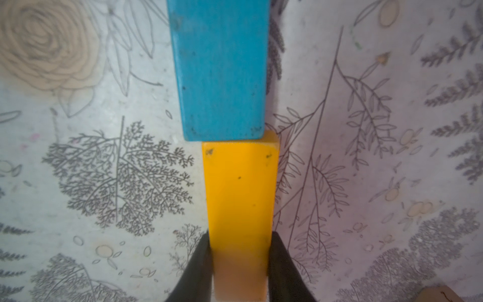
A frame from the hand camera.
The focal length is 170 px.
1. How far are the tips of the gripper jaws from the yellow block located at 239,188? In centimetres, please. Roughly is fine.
4
